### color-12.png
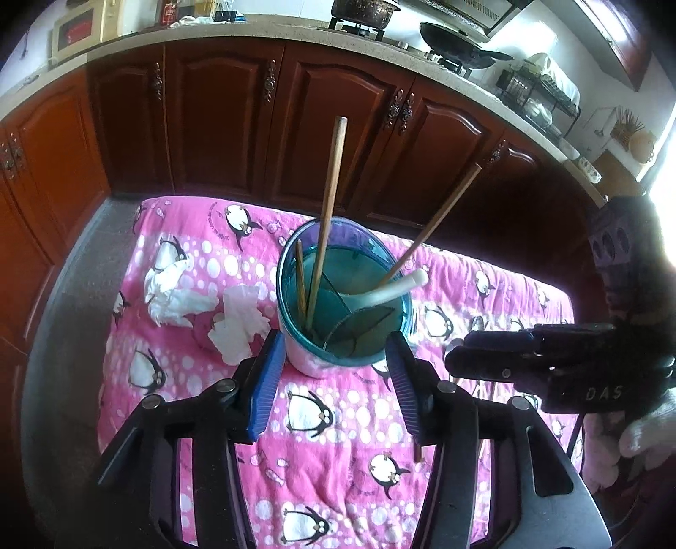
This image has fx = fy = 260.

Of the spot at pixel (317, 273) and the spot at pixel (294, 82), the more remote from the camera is the spot at pixel (294, 82).
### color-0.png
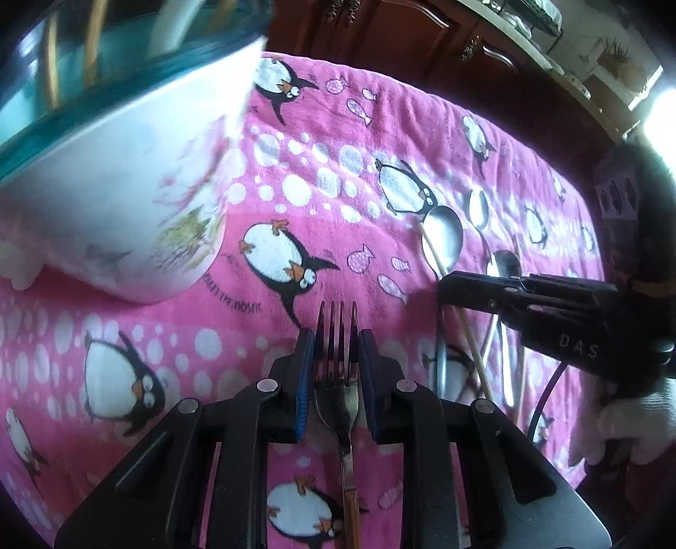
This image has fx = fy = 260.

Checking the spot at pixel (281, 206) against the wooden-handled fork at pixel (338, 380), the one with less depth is the wooden-handled fork at pixel (338, 380).
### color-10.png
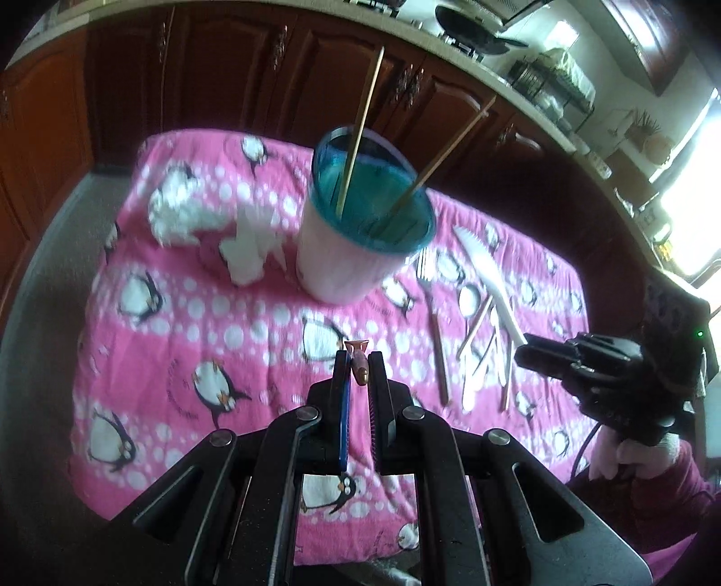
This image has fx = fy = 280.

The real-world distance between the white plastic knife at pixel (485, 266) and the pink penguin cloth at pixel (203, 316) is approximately 0.238 m.
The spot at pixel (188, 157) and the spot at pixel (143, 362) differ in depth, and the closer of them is the spot at pixel (143, 362).
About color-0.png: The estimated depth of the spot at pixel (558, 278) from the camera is 0.134 m.
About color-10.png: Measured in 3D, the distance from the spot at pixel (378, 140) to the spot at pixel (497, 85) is 0.818 m.
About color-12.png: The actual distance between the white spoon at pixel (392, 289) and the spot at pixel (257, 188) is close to 0.903 m.
